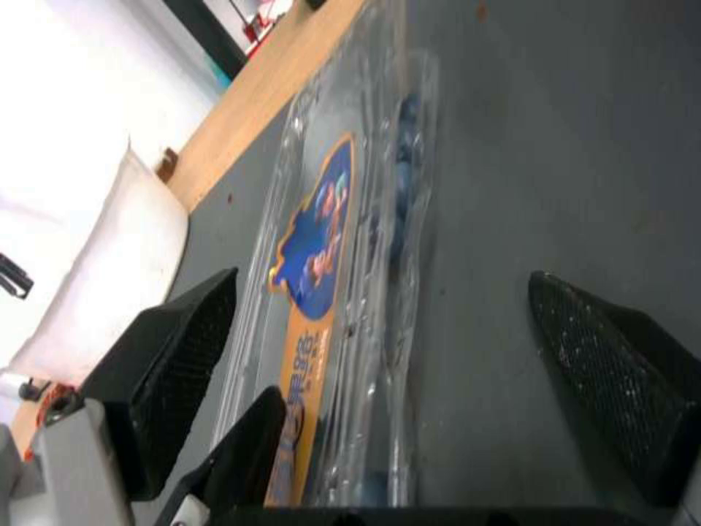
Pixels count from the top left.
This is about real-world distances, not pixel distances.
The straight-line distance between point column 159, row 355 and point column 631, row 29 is 191mm.
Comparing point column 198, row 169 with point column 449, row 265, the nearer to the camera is point column 449, row 265.
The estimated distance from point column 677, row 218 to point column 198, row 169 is 513mm.
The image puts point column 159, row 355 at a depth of 78mm.
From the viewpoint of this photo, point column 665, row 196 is 112mm away.
